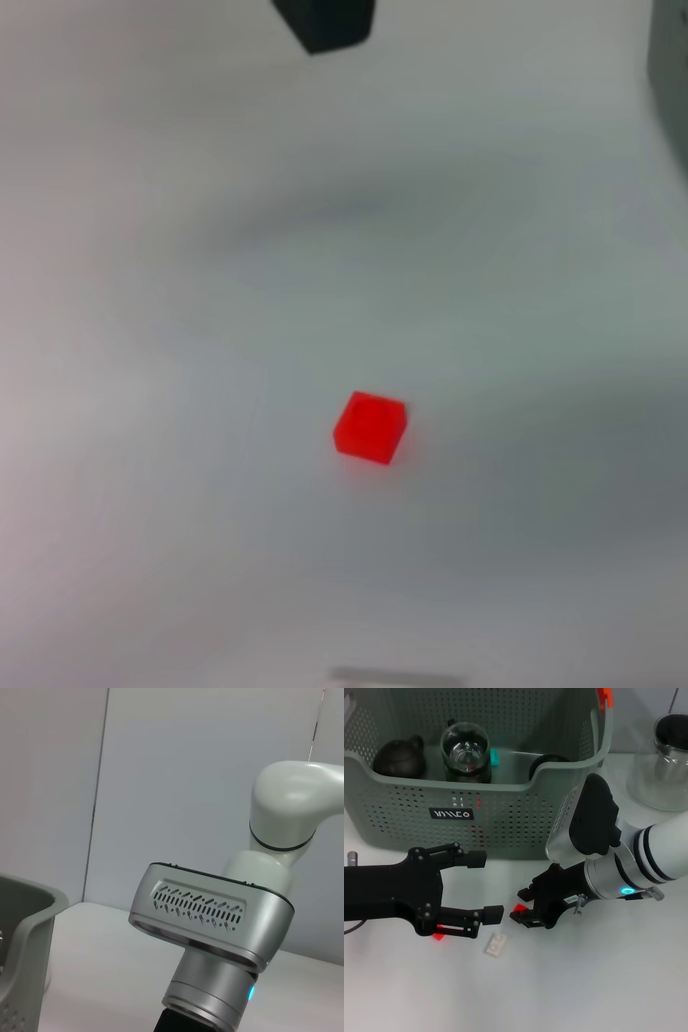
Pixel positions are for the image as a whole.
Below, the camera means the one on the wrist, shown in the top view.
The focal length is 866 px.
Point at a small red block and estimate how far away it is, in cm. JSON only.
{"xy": [372, 428], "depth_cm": 23.4}
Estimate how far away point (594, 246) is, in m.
0.287
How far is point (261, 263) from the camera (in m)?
0.288
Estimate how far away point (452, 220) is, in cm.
29.8
